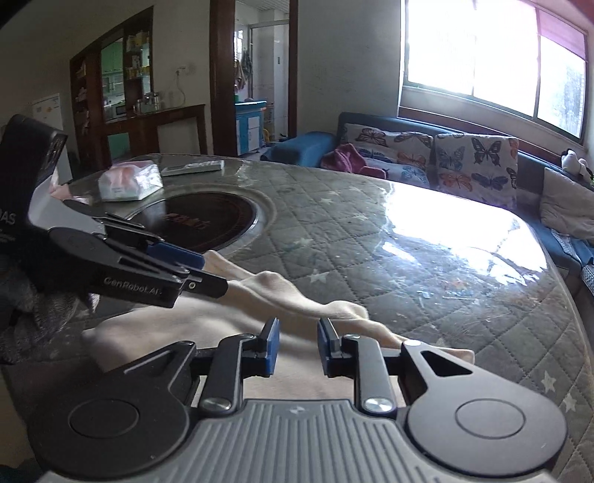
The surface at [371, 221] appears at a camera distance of 400 mm.
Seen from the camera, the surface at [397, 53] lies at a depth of 1434 mm.
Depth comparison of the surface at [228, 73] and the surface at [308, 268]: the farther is the surface at [228, 73].
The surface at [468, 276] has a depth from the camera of 289 mm.
